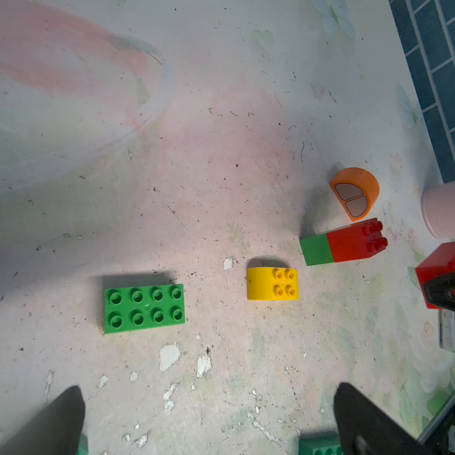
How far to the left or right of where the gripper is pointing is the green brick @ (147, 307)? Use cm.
4.9 cm to the left
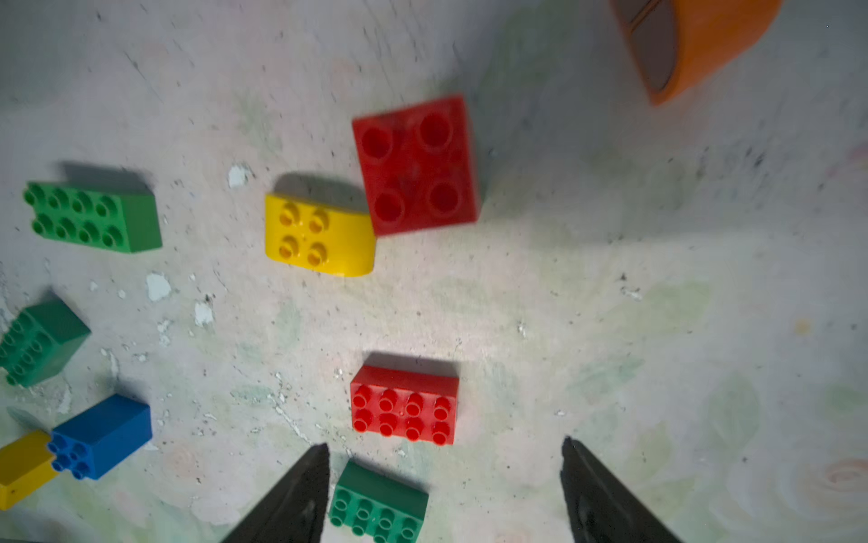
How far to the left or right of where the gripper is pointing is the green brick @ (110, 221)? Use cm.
19.3 cm to the left
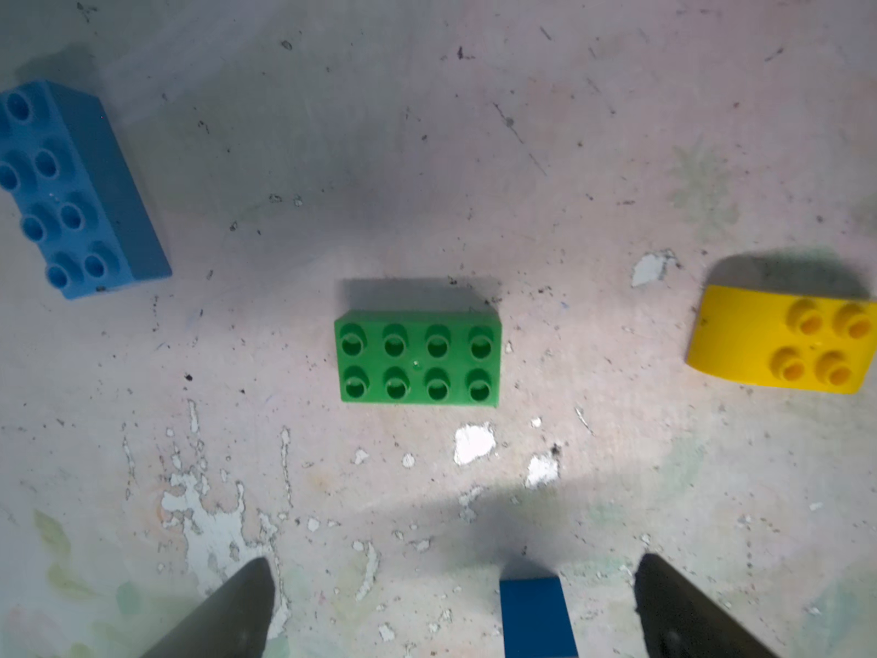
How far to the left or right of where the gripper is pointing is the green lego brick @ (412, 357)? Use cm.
1.6 cm to the left
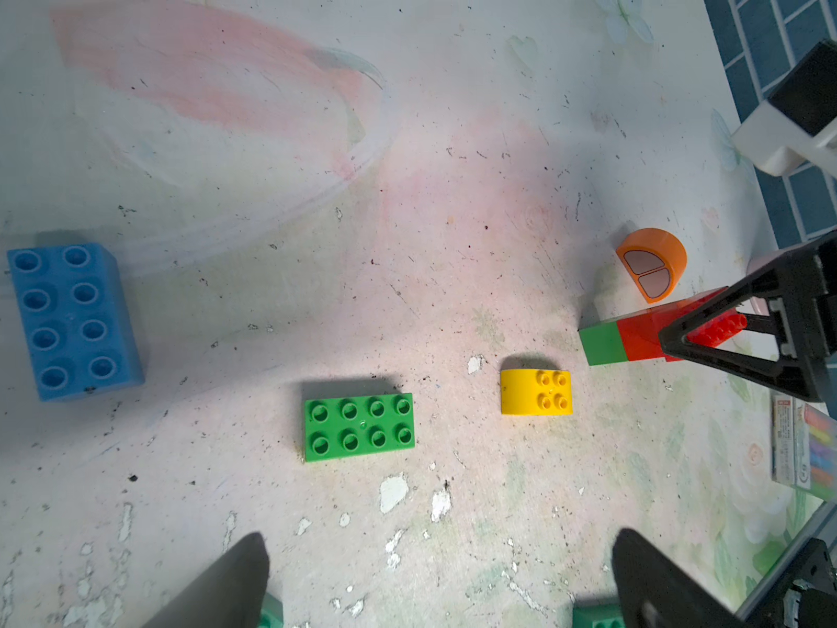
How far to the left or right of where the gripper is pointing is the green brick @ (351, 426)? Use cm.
5.0 cm to the left
